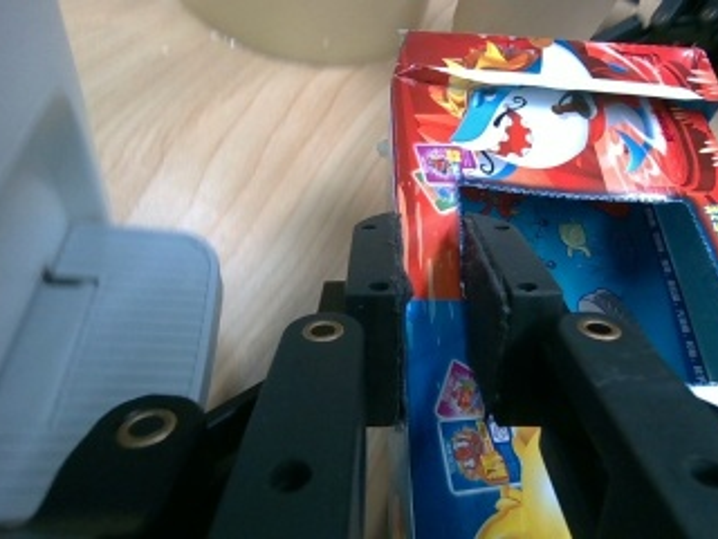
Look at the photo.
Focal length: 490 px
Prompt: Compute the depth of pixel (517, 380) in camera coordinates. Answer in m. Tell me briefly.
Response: Along the camera's viewing axis, pixel (517, 380) is 0.081 m out.

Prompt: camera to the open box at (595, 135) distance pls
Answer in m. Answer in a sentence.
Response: The range from the camera to the open box at (595, 135) is 0.143 m.

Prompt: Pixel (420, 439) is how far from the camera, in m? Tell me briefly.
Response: The distance between the lens and pixel (420, 439) is 0.090 m.

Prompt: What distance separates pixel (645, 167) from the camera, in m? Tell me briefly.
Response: The photo places pixel (645, 167) at a depth of 0.137 m.

